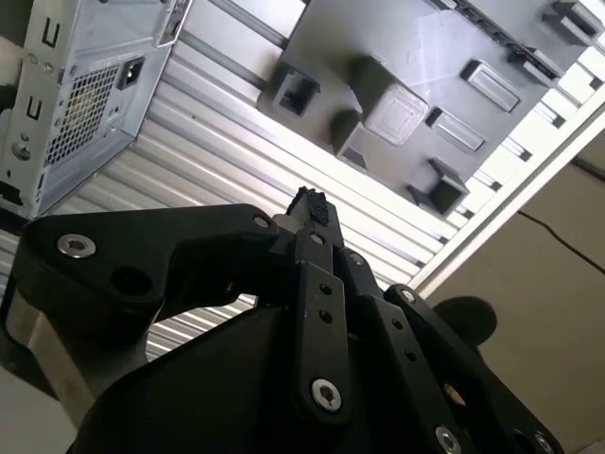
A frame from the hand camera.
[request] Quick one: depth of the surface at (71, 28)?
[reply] Around 6.3 inches.
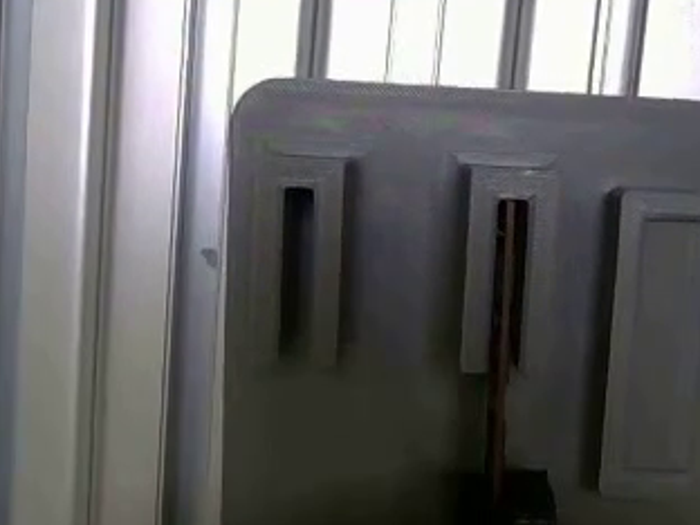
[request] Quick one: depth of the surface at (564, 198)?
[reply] Around 6.5 inches.
